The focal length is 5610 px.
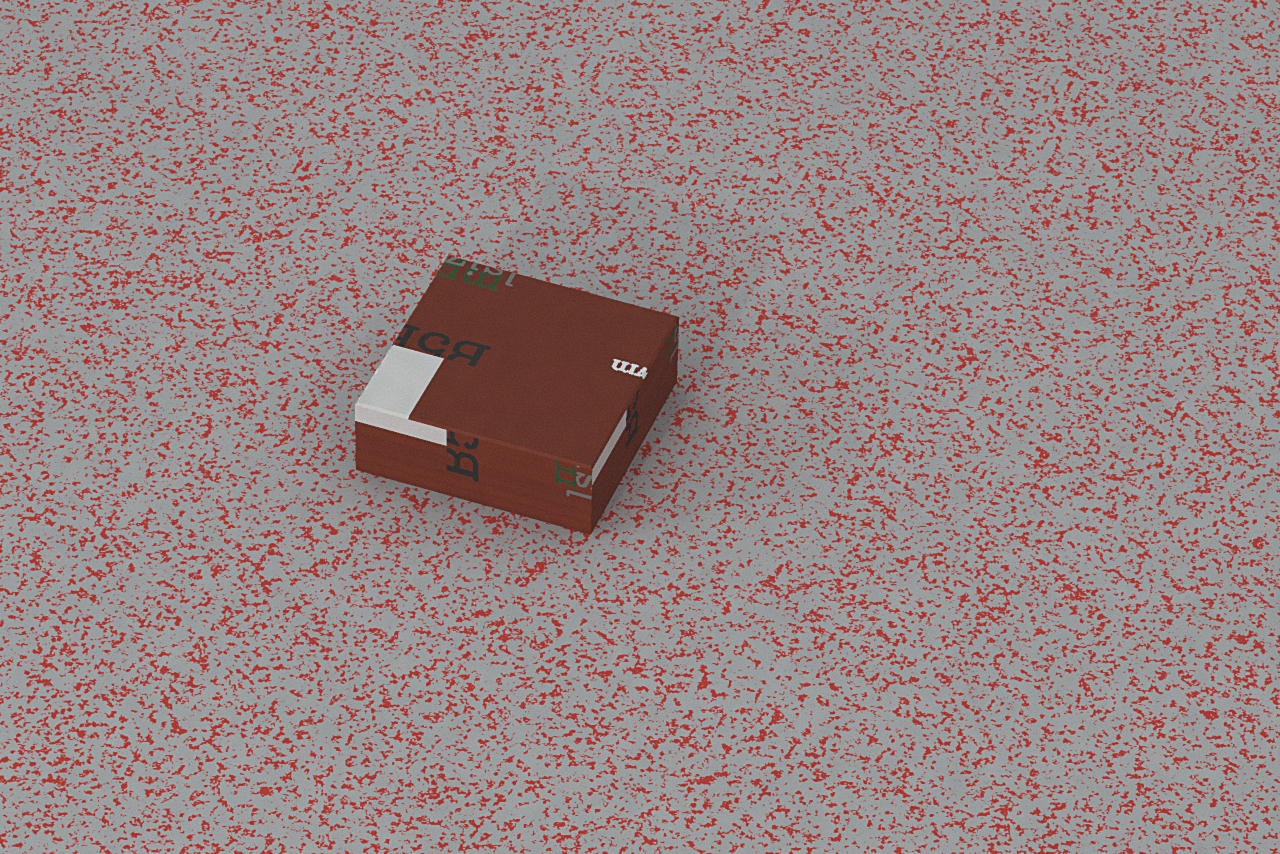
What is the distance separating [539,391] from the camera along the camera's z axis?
1730 millimetres

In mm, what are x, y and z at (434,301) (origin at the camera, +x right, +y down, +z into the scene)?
(-64, -39, 1760)

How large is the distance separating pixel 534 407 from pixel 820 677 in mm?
126

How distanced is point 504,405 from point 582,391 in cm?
2.5

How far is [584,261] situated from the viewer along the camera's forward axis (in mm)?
1821

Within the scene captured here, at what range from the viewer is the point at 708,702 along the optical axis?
1.673 m

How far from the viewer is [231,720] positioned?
1663 millimetres

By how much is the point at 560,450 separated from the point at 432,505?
0.049 m

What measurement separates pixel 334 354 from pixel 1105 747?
11.40 inches

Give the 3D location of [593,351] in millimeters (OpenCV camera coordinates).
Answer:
(-14, -23, 1745)

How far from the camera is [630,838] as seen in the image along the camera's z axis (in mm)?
1631

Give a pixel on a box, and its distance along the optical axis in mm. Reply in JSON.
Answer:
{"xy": [517, 394], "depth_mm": 1729}

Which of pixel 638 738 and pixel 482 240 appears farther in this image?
pixel 482 240

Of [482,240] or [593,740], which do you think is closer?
[593,740]

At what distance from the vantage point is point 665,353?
175.4cm

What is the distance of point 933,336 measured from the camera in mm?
1797

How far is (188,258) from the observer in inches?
71.54
